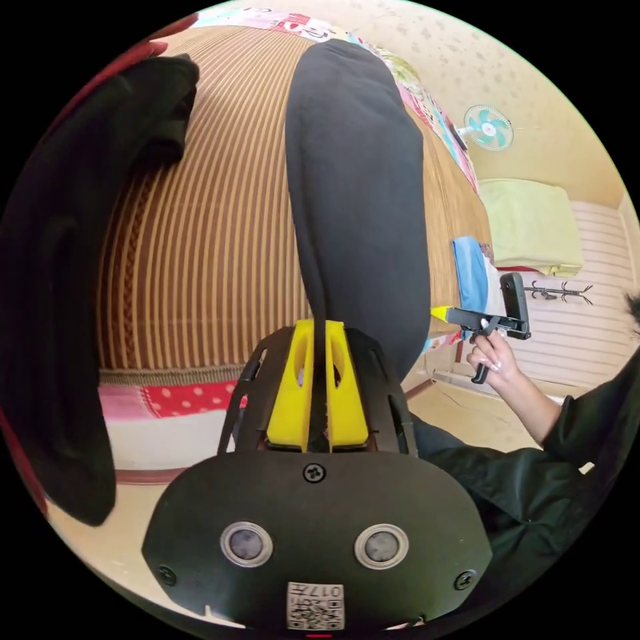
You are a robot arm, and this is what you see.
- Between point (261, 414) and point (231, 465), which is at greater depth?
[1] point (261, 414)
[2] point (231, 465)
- 1
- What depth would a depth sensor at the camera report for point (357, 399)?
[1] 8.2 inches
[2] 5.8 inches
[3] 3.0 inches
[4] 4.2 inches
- 3
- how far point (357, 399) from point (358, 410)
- 0.2 inches
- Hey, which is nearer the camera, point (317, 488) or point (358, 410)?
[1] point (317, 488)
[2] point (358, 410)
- 1
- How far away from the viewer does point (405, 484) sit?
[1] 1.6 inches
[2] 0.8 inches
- 1
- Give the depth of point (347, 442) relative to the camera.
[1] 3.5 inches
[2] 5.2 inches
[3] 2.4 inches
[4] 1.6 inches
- 3
